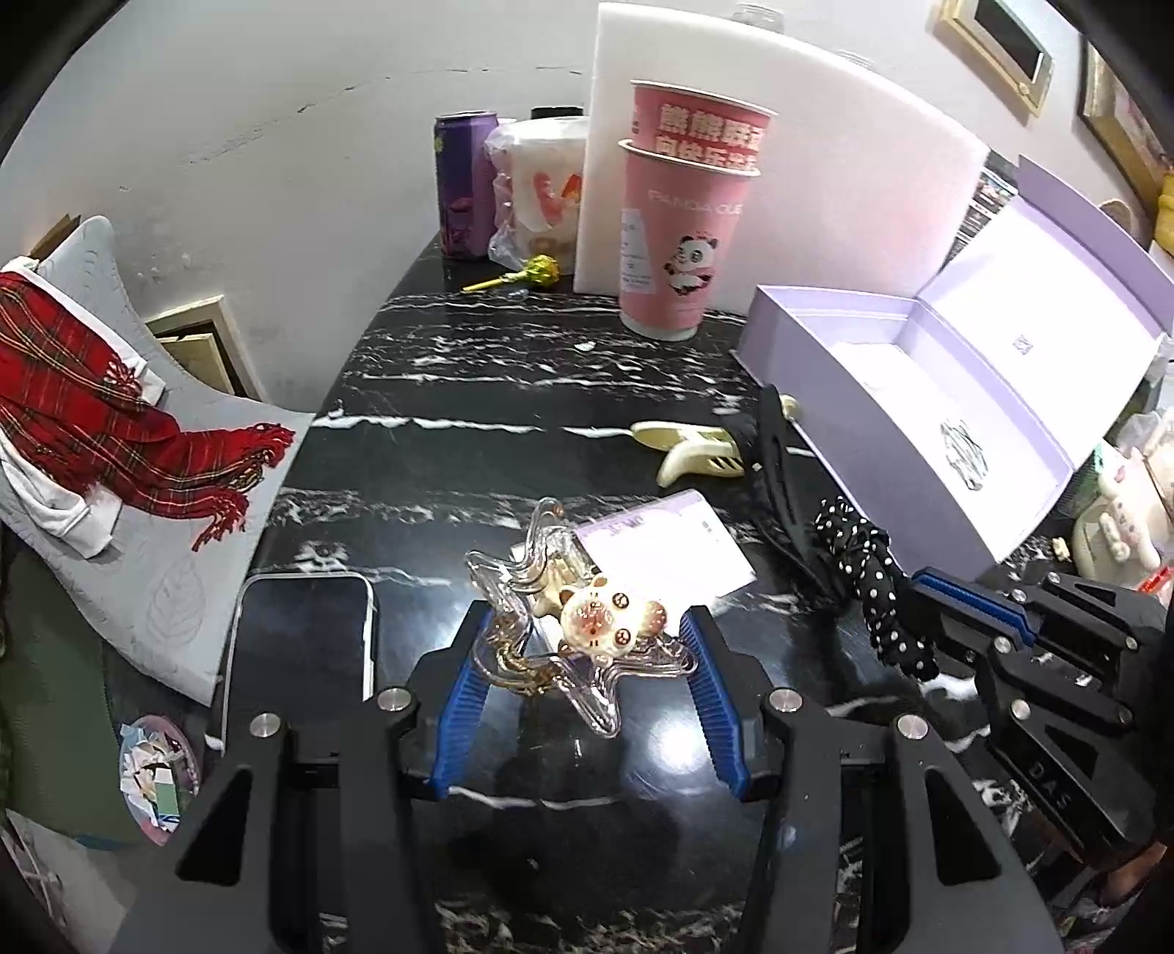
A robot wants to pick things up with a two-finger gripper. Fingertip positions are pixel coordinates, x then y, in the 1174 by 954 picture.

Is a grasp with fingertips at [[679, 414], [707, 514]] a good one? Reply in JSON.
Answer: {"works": true}

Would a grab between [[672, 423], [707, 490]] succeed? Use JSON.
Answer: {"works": true}

